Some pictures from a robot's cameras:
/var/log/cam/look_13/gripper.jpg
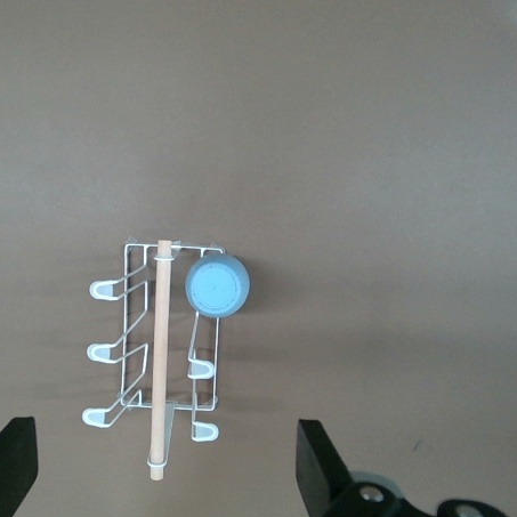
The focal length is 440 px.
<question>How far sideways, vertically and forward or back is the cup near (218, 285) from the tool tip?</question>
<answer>3.4 cm right; 3.0 cm up; 28.8 cm forward</answer>
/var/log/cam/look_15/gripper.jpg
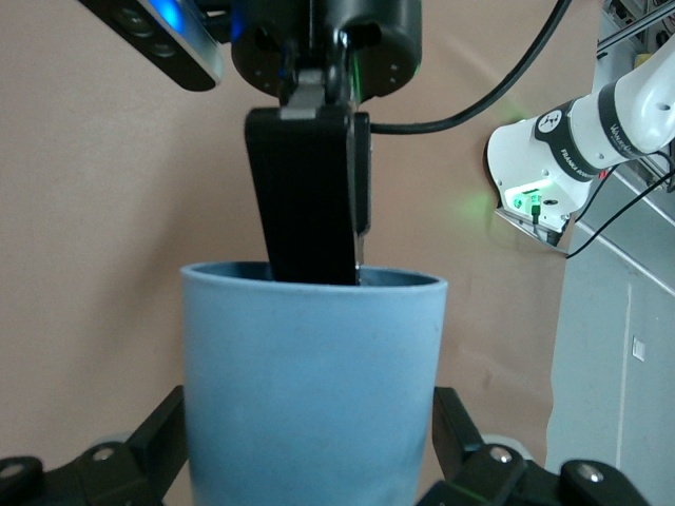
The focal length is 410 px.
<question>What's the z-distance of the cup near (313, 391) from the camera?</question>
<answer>10.4 cm</answer>
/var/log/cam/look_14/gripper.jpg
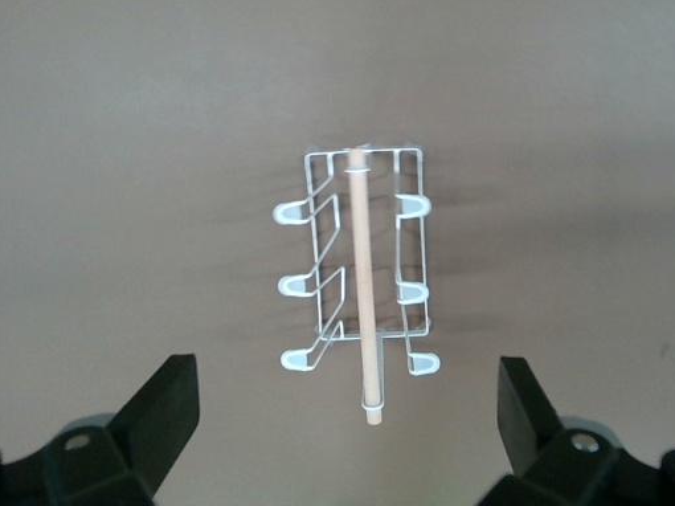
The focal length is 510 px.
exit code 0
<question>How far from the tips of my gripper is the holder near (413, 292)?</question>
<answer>30.1 cm</answer>
